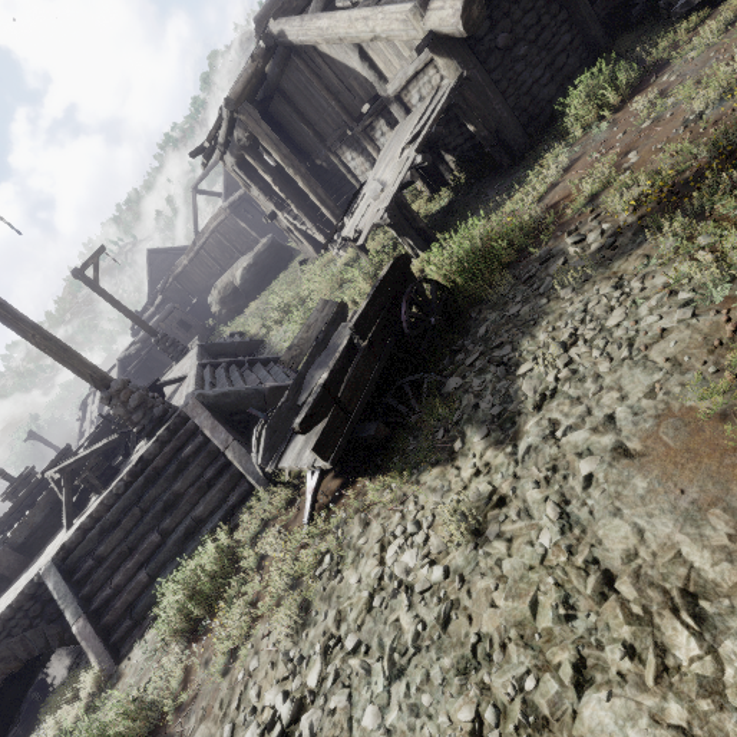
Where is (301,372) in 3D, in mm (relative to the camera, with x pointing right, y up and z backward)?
(-1002, -66, -6737)

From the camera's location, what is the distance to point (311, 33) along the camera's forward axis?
430 inches

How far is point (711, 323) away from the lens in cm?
341

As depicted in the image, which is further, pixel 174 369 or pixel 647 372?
pixel 174 369

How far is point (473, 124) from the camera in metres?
8.90

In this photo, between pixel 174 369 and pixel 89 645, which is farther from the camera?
pixel 174 369

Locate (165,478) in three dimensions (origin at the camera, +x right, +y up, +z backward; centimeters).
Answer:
(-348, -189, -764)

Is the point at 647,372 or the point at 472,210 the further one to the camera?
the point at 472,210

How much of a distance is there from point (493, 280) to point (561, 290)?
1354 millimetres

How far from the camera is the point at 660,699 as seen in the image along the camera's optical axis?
2.15 meters

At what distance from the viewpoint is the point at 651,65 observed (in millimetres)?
7469

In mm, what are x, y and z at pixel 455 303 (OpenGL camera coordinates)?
(1178, 886, -6425)

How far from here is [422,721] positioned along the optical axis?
2.85m

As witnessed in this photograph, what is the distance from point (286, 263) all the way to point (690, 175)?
81.5ft

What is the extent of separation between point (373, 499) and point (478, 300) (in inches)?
119

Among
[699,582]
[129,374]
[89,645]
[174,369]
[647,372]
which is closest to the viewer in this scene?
[699,582]

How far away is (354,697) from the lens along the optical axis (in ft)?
10.9

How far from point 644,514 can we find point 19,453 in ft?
296

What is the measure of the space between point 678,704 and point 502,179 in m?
8.73

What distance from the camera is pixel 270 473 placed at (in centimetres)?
719

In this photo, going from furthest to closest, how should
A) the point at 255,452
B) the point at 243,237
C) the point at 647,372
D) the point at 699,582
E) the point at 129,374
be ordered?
the point at 243,237 > the point at 129,374 > the point at 255,452 > the point at 647,372 > the point at 699,582

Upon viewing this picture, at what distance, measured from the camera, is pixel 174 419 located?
7.92 metres

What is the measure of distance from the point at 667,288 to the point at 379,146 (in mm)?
10935
